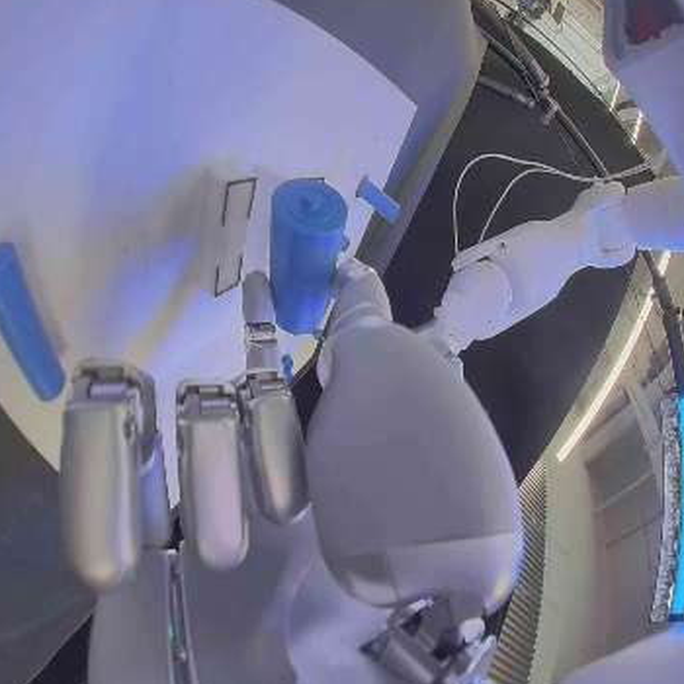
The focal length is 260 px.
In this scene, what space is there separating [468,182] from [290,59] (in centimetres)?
68.6

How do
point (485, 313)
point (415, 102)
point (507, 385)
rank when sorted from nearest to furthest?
point (415, 102), point (485, 313), point (507, 385)

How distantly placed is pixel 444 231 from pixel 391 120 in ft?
1.746

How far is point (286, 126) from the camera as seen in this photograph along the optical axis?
12.2 centimetres

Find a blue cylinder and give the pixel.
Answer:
(307, 247)

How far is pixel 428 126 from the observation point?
36.5 centimetres

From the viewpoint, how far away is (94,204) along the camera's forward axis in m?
0.058

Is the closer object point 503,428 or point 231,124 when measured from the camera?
point 231,124

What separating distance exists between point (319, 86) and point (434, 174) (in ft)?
2.118

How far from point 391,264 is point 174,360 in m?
0.735

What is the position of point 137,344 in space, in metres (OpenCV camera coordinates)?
(-0.104, 0.001, 0.109)

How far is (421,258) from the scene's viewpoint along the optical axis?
75.7cm

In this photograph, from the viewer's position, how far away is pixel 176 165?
8.1 centimetres

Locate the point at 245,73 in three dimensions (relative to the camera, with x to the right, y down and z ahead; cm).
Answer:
(-3.8, -9.0, 8.3)

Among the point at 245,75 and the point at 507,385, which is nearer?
the point at 245,75

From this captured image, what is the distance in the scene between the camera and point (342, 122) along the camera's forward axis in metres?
0.165

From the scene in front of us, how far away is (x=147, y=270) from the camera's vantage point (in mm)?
94

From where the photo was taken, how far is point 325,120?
0.147 metres
